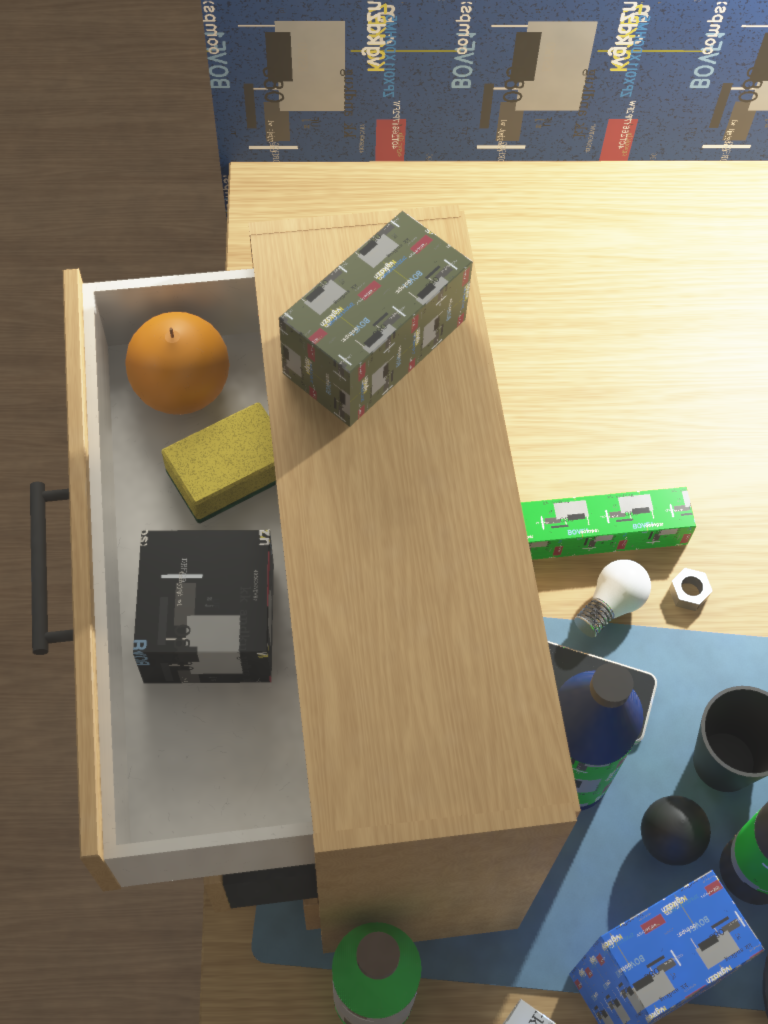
Input: Report the depth value at the bulb located at (614, 596). Answer in m.
Output: 1.26m.
Input: Depth of the box located at (608, 522) from the viewer? Answer in m.
Output: Roughly 1.30m from the viewpoint.
Input: Distance of the cup located at (733, 739) from camera < 0.9m? (Y/N)
Output: N.
Input: Give the depth of the spot at (645, 538) relative to the camera. Answer in m.
Output: The depth is 1.31m.
